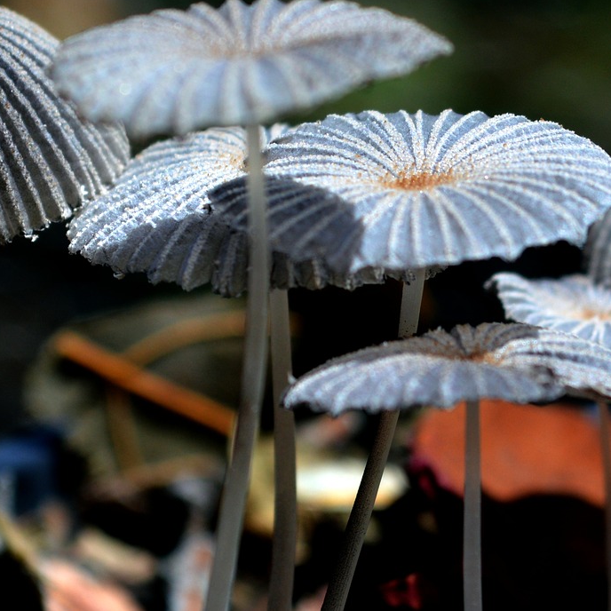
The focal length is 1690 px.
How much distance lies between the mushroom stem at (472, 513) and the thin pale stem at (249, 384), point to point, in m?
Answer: roughly 0.012 meters
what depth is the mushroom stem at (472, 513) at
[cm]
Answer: roughly 7.7 centimeters
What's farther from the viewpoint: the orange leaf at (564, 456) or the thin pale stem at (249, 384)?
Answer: the orange leaf
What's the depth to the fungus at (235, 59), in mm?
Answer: roughly 69 millimeters
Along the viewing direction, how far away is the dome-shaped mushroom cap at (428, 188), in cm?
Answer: roughly 7.4 centimeters
